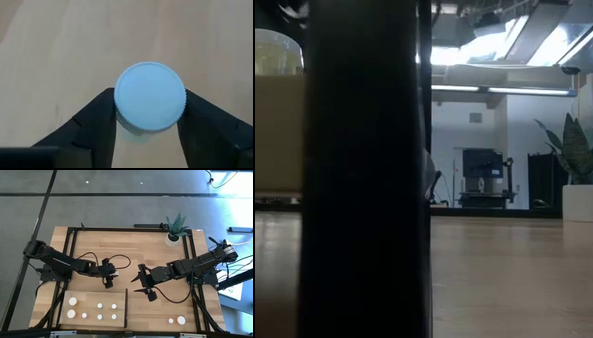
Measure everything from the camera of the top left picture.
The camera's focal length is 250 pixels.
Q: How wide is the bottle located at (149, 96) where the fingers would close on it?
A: 2.6 centimetres
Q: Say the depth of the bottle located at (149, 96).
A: 9.1 centimetres
